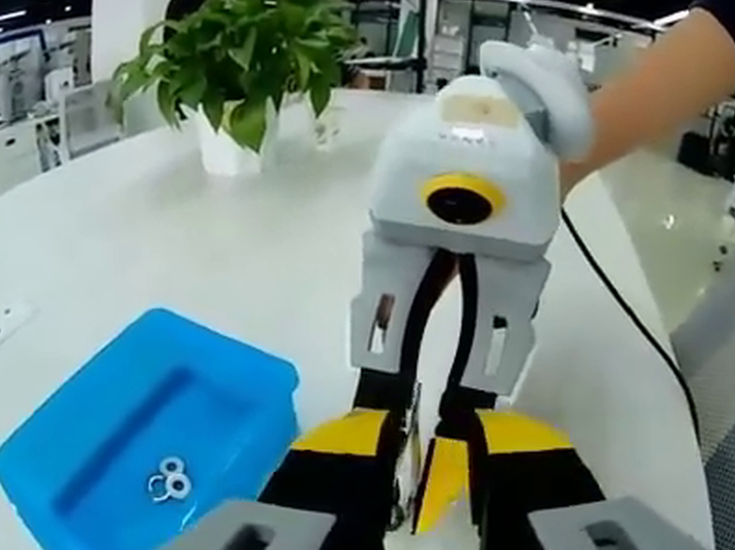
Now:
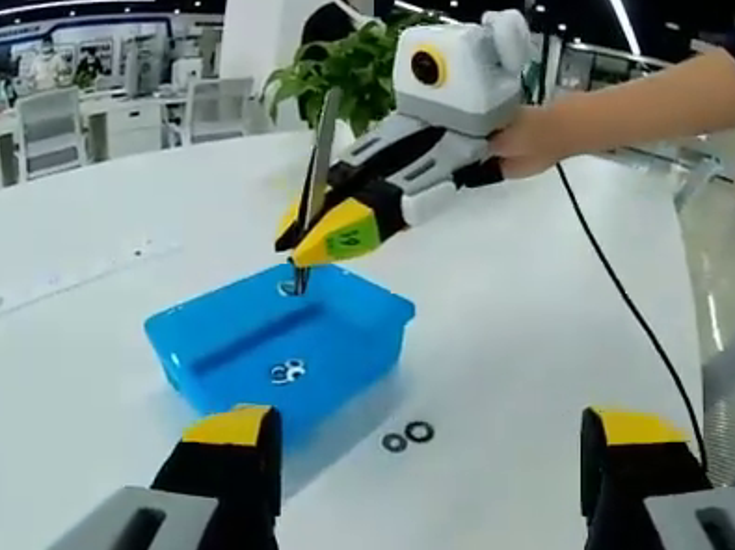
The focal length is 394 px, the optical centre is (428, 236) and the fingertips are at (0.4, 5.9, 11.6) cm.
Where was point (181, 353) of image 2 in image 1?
[37, 489]
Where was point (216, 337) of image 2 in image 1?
[76, 450]
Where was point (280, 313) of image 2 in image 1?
[143, 392]
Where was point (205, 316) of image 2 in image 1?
[60, 425]
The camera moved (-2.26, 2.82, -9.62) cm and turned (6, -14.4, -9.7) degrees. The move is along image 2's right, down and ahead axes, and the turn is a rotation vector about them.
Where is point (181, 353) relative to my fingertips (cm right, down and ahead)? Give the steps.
In image 1: (37, 489)
Lens distortion: too large to triangulate
Estimated depth ≈ 23.8 cm
Right of the camera ≈ -18.2 cm
Down from the camera ≈ 8.7 cm
Offset = (right, down, depth) − fingertips = (-18.2, 8.7, 23.8) − (0.4, 5.9, 11.6) = (-18.6, 2.8, 12.2) cm
Between the fingers? no
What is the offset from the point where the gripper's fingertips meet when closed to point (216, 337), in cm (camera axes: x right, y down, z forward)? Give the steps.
In image 1: (76, 450)
Lens distortion: too large to triangulate
Estimated depth ≈ 26.6 cm
Right of the camera ≈ -16.4 cm
Down from the camera ≈ 7.8 cm
Offset = (right, down, depth) − fingertips = (-16.4, 7.8, 26.6) − (0.4, 5.9, 11.6) = (-16.8, 1.9, 15.0) cm
Between the fingers? no
